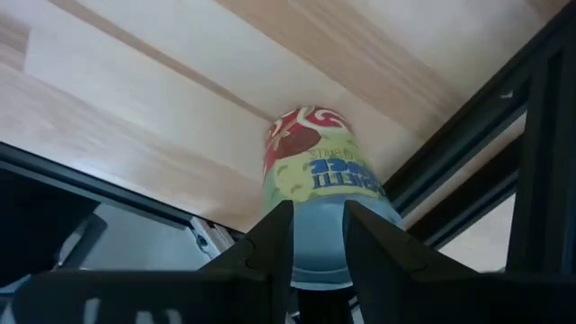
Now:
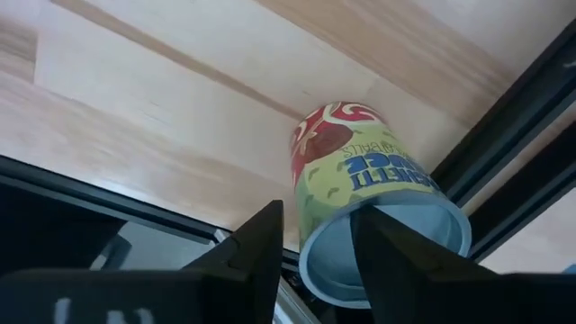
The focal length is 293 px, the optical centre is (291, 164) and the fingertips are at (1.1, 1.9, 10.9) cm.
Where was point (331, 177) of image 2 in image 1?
[296, 175]
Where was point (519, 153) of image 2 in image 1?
[463, 166]
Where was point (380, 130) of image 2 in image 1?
[344, 138]
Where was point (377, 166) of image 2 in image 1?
[336, 170]
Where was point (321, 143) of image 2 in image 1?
[292, 143]
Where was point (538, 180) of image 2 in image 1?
[477, 191]
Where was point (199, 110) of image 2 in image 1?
[181, 109]
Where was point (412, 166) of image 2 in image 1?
[366, 174]
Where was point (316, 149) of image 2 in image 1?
[287, 148]
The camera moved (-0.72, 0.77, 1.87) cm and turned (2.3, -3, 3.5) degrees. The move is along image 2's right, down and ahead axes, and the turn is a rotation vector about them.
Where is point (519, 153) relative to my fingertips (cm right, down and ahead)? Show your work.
In image 1: (463, 166)
Lens distortion: small
Corrected for the turn = (463, 166) rotated by (-2.3, 3, -3.5) degrees = (485, 167)
Parallax in x = 485 − 519 = -34 px
Pixels from centre = 485 − 291 = 194 px
Depth = (focal length × move right − pixels from centre × move ahead) / parallax = (293 × (-0.72) − 194 × 1.87) / (-34) = (-210.96 − 362.78) / (-34) = -573.74 / (-34) = 16.9 cm
Right of the camera ≈ 13.3 cm
Down from the camera ≈ -0.6 cm
From the fingertips = (right, down, depth) − fingertips = (13.3, -0.6, 16.9) − (1.1, 1.9, 10.9) = (12.2, -2.5, 6.0) cm
Between the fingers? no
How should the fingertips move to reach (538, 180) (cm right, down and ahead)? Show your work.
In image 1: (477, 191)
Lens distortion: small
Corrected for the turn = (477, 191) rotated by (-2.3, 3, -3.5) degrees = (502, 192)
Parallax in x = 502 − 538 = -36 px
Pixels from centre = 502 − 291 = 211 px
Depth = (focal length × move right − pixels from centre × move ahead) / parallax = (293 × (-0.72) − 211 × 1.87) / (-36) = (-210.96 − 394.57) / (-36) = -605.53 / (-36) = 16.8 cm
Right of the camera = (x − centre x) × depth / focal length = (538 − 291) × 16.8 / 293 = 14.2 cm
Down from the camera = (y − centre y) × depth / focal length = (180 − 164) × 16.8 / 293 = 0.9 cm
From the fingertips = (right, down, depth) − fingertips = (14.2, 0.9, 16.8) − (1.1, 1.9, 10.9) = (13.1, -1.0, 5.9) cm
Between the fingers? no
